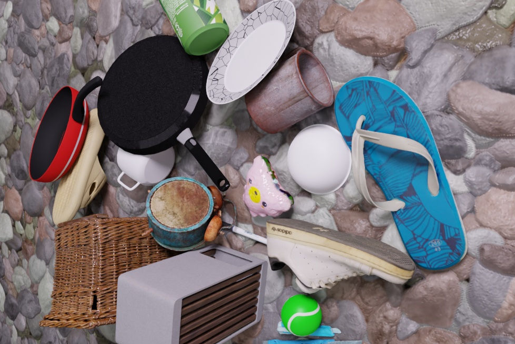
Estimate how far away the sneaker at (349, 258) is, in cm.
71.3
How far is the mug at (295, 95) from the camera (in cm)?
72.6
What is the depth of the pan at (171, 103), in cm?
83.2
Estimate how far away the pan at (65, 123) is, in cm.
96.3
